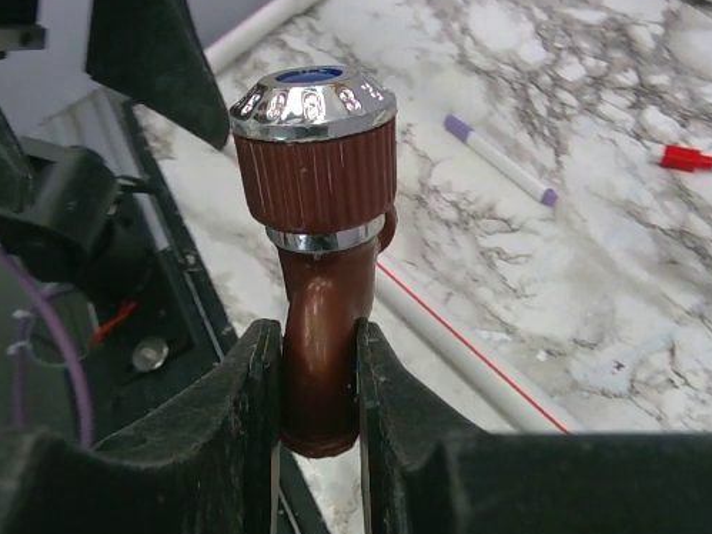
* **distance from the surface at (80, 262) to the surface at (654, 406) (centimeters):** 39
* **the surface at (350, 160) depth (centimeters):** 12
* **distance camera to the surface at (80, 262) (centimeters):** 40
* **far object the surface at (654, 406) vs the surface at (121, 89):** surface at (654, 406)
